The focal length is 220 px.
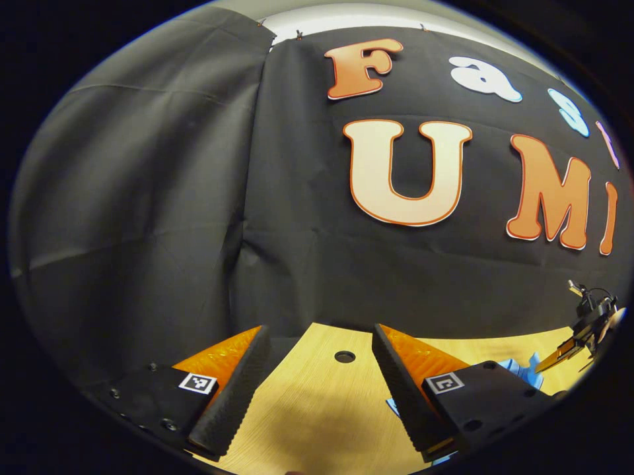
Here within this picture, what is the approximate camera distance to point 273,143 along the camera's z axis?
57.3 centimetres

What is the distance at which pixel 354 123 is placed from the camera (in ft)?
1.757

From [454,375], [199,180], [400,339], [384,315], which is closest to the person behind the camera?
[454,375]

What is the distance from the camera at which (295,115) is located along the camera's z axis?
57.6 centimetres

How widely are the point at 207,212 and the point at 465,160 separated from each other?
0.665 meters

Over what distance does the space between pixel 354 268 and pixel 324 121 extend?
21.13 inches

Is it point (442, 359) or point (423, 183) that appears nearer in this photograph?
point (442, 359)

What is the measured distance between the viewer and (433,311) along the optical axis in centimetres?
51.7

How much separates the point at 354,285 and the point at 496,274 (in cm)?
42.7

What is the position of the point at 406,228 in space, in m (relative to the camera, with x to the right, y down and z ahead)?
(0.235, -0.028, 0.521)

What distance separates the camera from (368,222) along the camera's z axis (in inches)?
22.56

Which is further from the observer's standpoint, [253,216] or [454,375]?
[253,216]

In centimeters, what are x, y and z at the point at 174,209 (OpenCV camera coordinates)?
(-33.4, -7.7, 41.2)

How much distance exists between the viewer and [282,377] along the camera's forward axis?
41.5 centimetres

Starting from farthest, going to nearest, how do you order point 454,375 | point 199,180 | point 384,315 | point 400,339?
point 384,315
point 199,180
point 400,339
point 454,375

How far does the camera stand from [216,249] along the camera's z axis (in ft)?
1.611

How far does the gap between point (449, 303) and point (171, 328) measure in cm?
76.1

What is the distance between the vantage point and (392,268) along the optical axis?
1.823ft

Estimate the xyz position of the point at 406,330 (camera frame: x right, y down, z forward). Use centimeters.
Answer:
(28.2, 33.4, 56.4)

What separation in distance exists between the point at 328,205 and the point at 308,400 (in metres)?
0.601

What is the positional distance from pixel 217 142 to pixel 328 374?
752mm

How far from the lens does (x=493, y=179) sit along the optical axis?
0.370 metres
